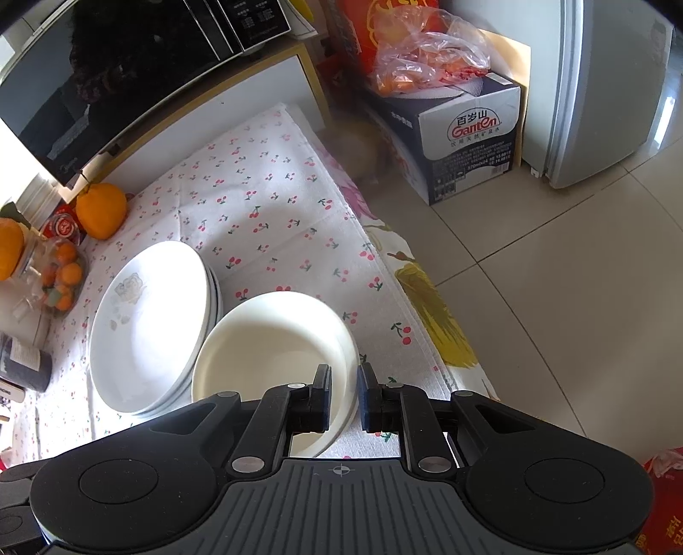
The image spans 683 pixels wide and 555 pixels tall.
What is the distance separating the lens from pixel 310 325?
0.167 meters

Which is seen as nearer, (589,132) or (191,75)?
(191,75)

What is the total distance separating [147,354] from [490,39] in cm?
78.2

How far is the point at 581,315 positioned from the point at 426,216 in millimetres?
384

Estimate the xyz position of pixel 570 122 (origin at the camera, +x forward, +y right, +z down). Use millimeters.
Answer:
(406, 415, -315)

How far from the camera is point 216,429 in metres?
0.067

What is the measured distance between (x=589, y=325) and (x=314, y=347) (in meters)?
0.548

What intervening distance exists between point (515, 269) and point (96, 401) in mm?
703

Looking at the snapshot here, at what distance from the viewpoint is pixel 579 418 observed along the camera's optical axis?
395 millimetres

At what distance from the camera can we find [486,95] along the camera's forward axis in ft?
1.505

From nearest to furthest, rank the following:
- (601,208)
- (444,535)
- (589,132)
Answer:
(444,535)
(589,132)
(601,208)

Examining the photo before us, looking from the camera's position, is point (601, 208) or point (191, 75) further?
point (601, 208)

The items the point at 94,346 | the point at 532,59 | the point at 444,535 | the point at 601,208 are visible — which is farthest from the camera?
the point at 601,208

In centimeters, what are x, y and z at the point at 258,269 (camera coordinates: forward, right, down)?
(29.8, -8.0, -2.4)

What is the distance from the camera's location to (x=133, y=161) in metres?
0.436

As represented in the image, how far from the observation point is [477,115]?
49.0cm

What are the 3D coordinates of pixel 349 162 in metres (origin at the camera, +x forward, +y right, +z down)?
(0.680, 0.017, -0.300)

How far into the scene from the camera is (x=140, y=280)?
302 millimetres

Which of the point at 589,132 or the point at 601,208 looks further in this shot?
the point at 601,208

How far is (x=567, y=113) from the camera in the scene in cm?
40.2

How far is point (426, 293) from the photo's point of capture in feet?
0.830

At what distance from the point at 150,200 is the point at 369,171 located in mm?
488

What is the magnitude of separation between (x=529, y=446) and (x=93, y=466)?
0.092m
